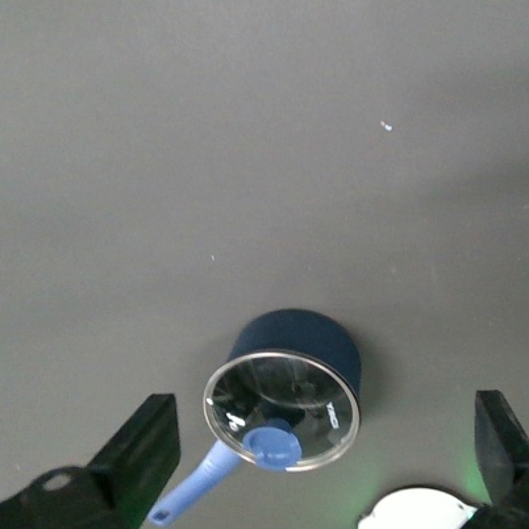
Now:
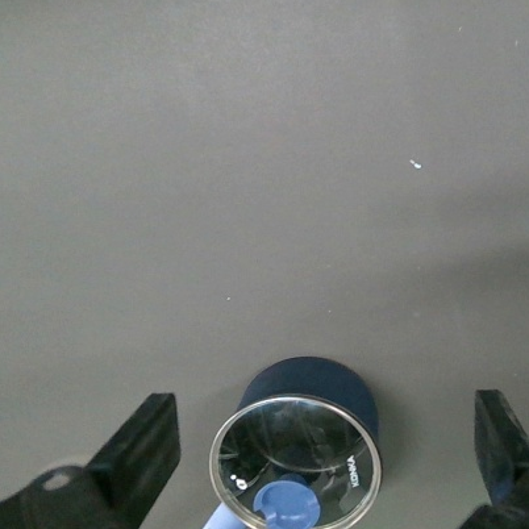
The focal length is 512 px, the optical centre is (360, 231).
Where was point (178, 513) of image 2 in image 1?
[186, 441]
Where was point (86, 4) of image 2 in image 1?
out of view
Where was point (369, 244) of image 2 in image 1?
[344, 205]
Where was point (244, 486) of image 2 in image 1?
[238, 423]
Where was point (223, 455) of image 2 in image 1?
[216, 397]
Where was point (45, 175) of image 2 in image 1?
[25, 144]
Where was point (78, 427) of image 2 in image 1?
[88, 369]
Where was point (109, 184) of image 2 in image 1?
[88, 152]
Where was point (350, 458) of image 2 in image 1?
[330, 405]
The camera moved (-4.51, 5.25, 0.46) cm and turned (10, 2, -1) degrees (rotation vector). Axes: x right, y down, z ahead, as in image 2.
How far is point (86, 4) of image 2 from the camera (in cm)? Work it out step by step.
In image 1: out of view, so can't triangulate
Estimated depth ≈ 47.5 cm
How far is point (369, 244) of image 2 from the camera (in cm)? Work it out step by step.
In image 1: (344, 205)
Lens distortion: small
Without the rotation = (344, 205) rotated by (-10, -2, 1) degrees = (326, 294)
Disparity in y = 294 − 244 = 50 px
Pixels from centre = 294 − 231 = 63 px
Depth = (focal length × move down − pixels from centre × move ahead) / disparity = (512 × 5.25 − 63 × 0.46) / 50 = (2688 − 28.98) / 50 = 2659.02 / 50 = 53.2 cm
